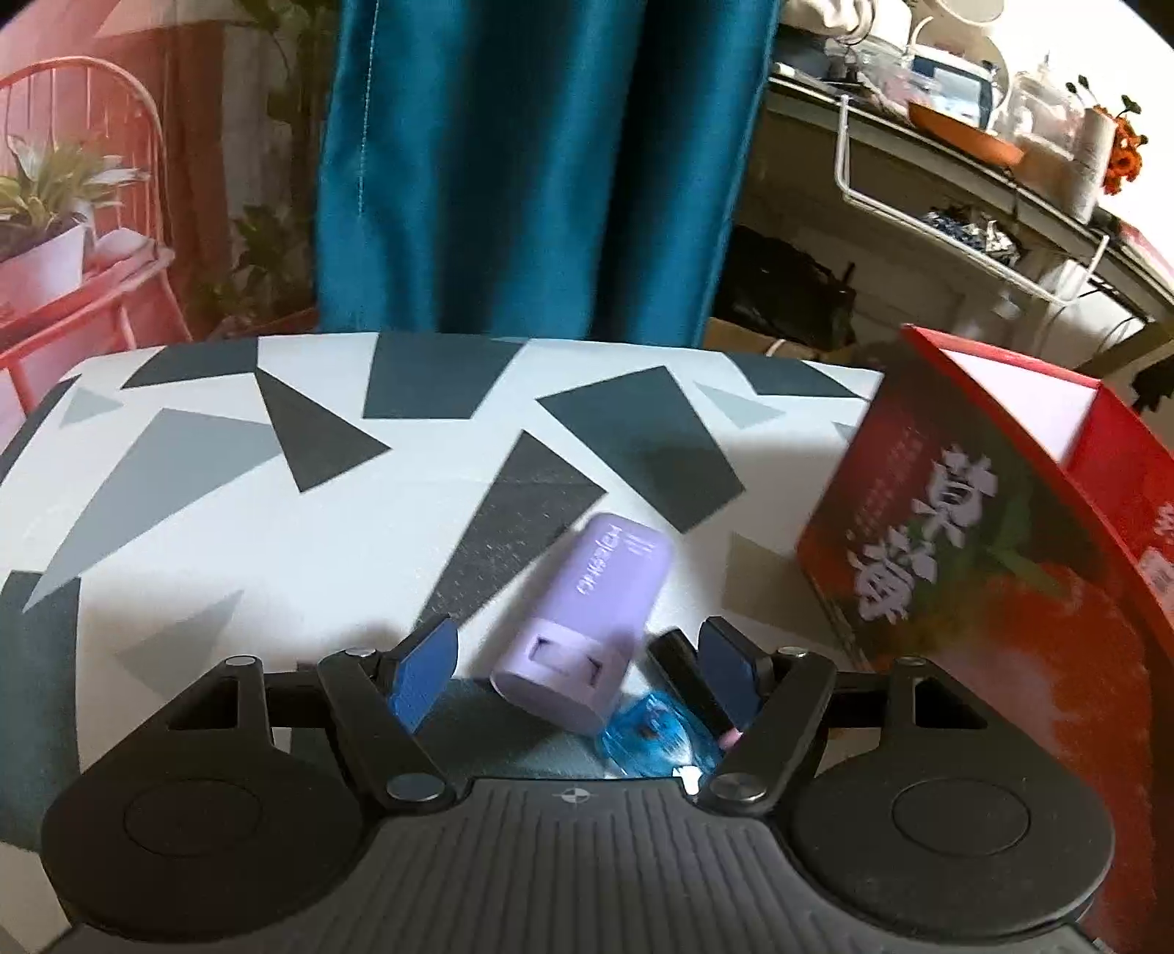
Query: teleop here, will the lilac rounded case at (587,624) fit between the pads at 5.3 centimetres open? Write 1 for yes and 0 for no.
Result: 1
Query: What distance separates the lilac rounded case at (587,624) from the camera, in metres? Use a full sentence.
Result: The depth of the lilac rounded case at (587,624) is 0.18 metres.
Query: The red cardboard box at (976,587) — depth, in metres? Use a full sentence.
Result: Measured from the camera, the red cardboard box at (976,587) is 0.14 metres away.
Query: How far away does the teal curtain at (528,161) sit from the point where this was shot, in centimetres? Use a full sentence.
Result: The camera sees the teal curtain at (528,161) at a depth of 29 centimetres.
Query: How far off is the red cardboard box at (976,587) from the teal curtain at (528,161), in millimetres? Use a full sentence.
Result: The estimated distance from the red cardboard box at (976,587) to the teal curtain at (528,161) is 317 millimetres.
